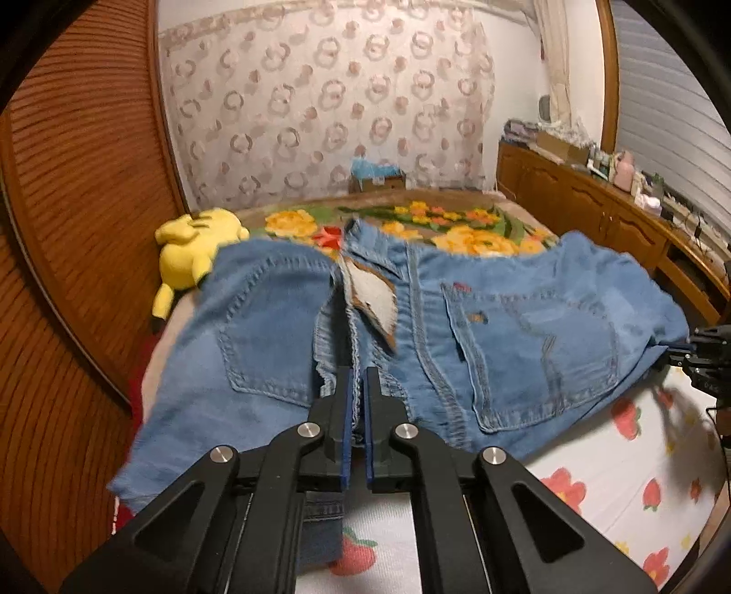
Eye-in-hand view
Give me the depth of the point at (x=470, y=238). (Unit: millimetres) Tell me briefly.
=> The point at (x=470, y=238) sits 867 millimetres from the camera.
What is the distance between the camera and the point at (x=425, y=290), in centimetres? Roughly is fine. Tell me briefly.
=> The point at (x=425, y=290) is at a depth of 24 centimetres.
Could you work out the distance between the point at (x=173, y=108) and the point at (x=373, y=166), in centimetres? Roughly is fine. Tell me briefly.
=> Measured in 3D, the distance from the point at (x=173, y=108) to the point at (x=373, y=166) is 135 centimetres.
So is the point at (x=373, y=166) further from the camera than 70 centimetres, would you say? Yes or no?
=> Yes
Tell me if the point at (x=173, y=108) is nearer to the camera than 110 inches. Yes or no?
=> Yes
